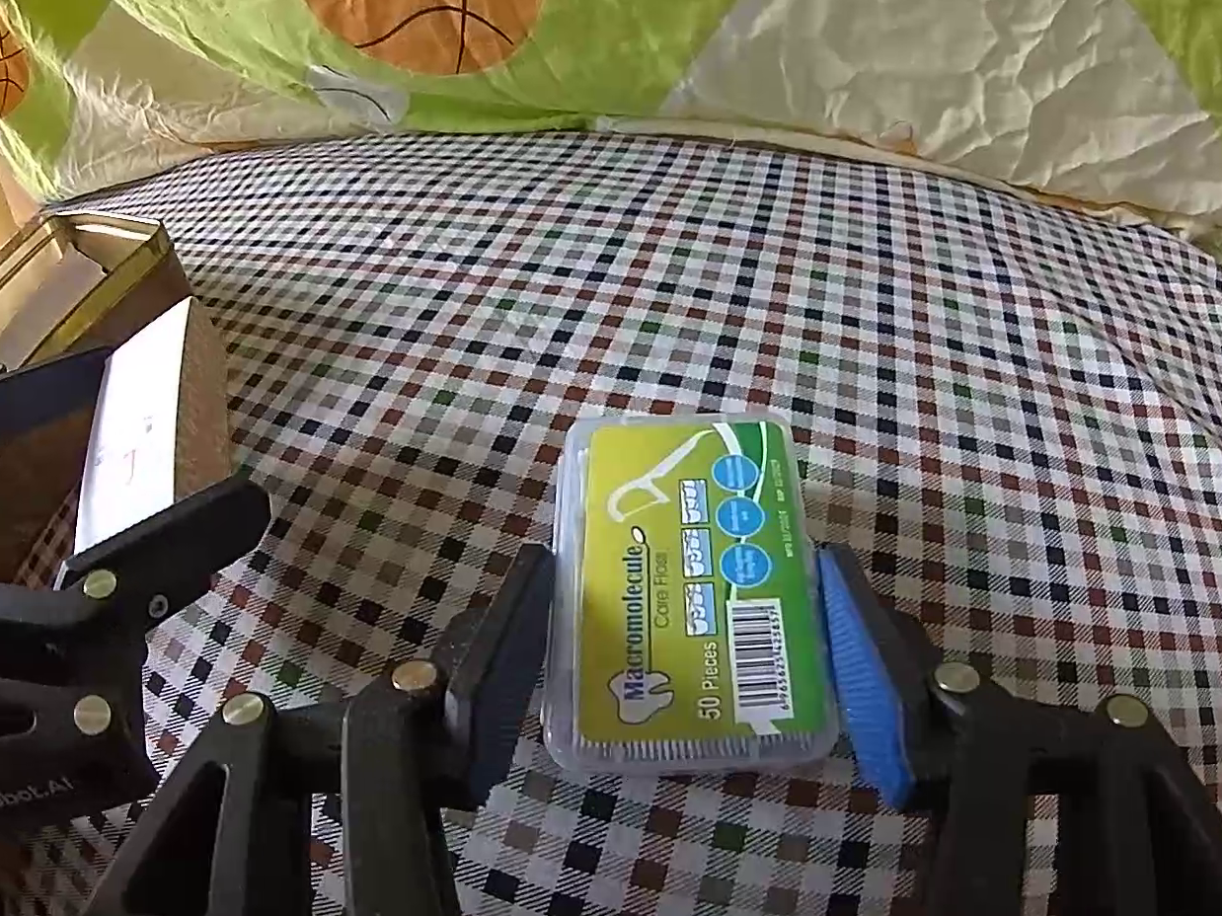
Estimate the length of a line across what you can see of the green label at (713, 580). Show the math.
Actual size ≈ 4.2 cm
Endpoints: (582, 585), (809, 577)
Size in the image = sqrt((809 - 582)^2 + (585 - 577)^2) = 227 px
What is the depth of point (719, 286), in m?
0.22
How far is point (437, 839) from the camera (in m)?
0.05
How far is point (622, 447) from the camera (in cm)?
13.0
